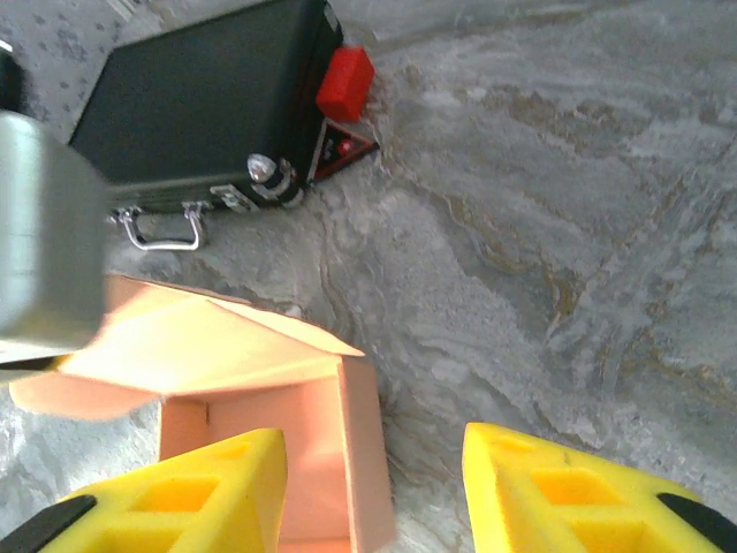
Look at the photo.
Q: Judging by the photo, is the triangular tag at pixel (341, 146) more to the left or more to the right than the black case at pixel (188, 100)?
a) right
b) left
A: a
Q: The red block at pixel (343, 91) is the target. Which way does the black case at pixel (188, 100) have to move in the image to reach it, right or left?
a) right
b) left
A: a
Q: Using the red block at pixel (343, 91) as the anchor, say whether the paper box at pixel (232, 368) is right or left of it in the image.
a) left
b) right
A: a
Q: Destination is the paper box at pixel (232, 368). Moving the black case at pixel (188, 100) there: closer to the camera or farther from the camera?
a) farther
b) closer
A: b
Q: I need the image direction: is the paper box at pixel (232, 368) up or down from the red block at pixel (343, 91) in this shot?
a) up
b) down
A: b
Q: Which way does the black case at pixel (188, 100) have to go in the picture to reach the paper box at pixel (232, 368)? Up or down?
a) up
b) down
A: b
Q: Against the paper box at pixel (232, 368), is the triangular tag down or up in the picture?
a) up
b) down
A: a
